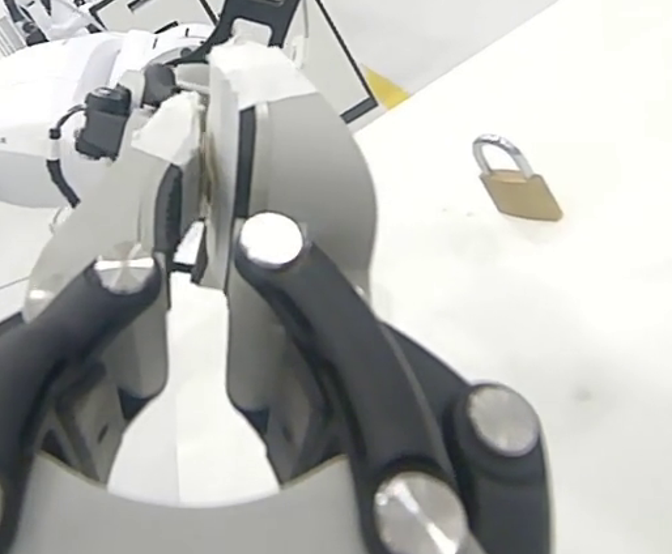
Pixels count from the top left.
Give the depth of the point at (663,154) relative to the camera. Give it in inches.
About 17.1 in.

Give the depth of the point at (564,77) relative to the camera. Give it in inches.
About 21.8 in.

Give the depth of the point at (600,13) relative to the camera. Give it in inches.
About 23.8 in.

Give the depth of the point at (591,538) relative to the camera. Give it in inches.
About 11.7 in.

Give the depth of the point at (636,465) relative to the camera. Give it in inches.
About 12.2 in.

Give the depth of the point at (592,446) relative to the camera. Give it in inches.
About 12.8 in.

